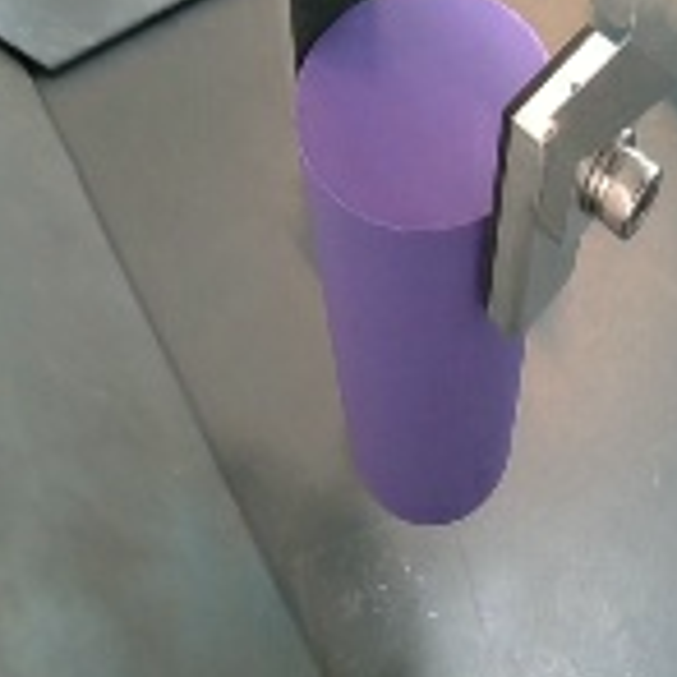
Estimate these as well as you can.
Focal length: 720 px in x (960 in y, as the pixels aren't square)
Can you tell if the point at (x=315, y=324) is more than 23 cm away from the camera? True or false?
true
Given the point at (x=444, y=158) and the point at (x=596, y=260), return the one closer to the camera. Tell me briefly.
The point at (x=444, y=158) is nearer.
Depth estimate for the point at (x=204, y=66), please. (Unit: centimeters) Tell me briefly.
Roughly 51 cm.
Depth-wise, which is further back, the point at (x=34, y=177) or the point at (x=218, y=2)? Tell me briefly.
The point at (x=218, y=2) is the farther one.
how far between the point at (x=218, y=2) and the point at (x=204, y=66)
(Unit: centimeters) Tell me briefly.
Approximately 6 cm.
